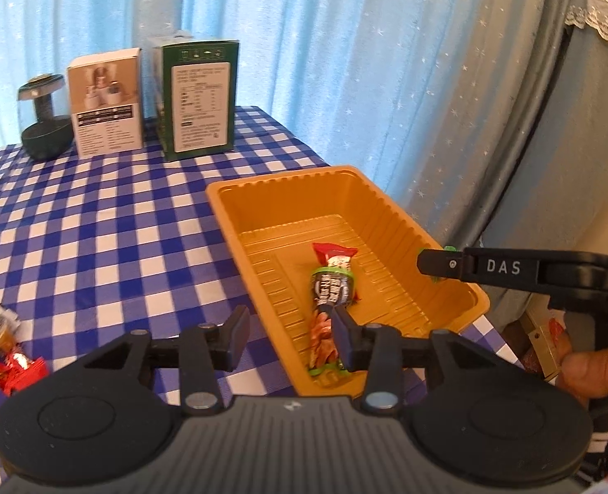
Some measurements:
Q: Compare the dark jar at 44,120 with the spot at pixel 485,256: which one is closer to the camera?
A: the spot at pixel 485,256
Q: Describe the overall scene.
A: A table with a blue and white checked cloth stands in front of light blue curtains. An orange tray holding a wrapped snack sits on it, with two boxes and a dark green and clear container towards the back. Black gripper jaws are in the foreground, and a hand is partly visible at the right beside a black device marked DAS.
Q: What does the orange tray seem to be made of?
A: Molded plastic
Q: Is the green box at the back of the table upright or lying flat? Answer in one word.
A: Upright
